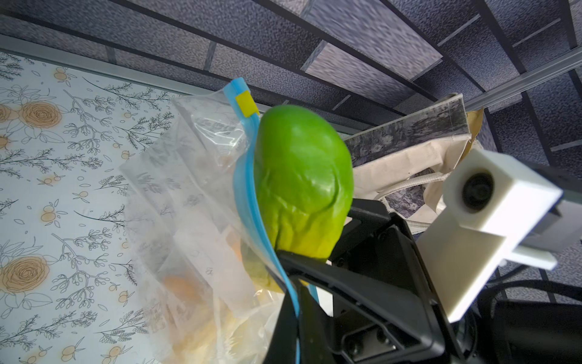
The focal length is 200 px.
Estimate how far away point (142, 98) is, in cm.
37.0
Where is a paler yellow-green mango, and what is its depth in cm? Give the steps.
Position in the image: (304, 228)
Edges: (294, 252), (311, 111)
Size in the image = √((311 - 294)² + (252 - 111)²) = 142 px
Actual size ≈ 6.8 cm
Distance = focal length · actual size / size in the image = 200 · 6.8 / 142 = 9.6 cm
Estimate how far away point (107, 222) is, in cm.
30.3
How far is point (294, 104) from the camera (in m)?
0.567
